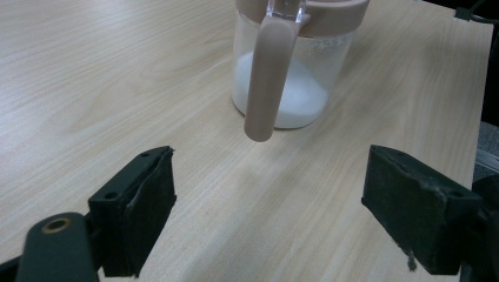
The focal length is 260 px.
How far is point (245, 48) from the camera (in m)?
0.162
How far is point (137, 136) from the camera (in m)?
0.177
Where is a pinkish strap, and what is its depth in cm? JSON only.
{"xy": [267, 82], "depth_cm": 12.7}
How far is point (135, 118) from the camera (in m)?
0.188
